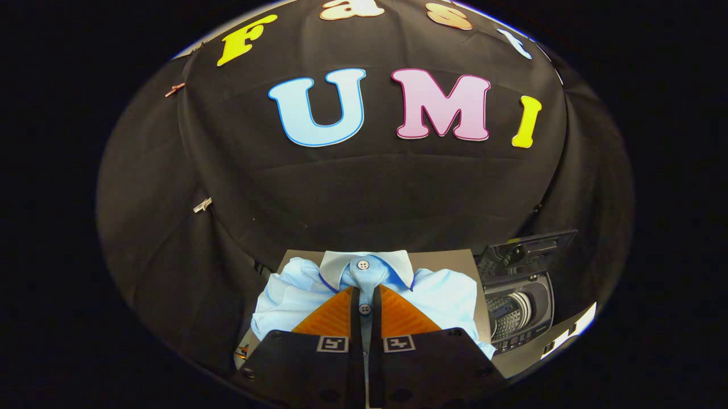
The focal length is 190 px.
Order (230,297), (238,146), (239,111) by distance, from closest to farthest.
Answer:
(239,111)
(238,146)
(230,297)

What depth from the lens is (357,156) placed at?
0.635m

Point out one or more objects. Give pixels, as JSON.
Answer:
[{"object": "shirt", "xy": [438, 296]}, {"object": "open washing machine", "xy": [521, 309]}]

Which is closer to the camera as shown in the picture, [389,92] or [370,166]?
[389,92]

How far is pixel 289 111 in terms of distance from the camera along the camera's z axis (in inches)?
19.46

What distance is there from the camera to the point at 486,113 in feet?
1.598

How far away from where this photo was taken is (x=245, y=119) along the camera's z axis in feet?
1.595

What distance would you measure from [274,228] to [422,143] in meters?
0.814

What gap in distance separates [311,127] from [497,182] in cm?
81.3

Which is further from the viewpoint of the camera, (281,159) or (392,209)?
(392,209)

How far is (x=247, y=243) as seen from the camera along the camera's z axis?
0.881 meters

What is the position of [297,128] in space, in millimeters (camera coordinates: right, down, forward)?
(-241, -331, 543)

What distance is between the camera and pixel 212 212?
0.680 m

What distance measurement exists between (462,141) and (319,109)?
52.0cm

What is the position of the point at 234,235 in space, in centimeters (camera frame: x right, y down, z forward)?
(-71.5, 14.1, 80.5)

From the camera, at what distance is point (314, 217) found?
2.720 ft

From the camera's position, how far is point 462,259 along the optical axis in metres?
0.305

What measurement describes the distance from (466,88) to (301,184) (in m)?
0.757
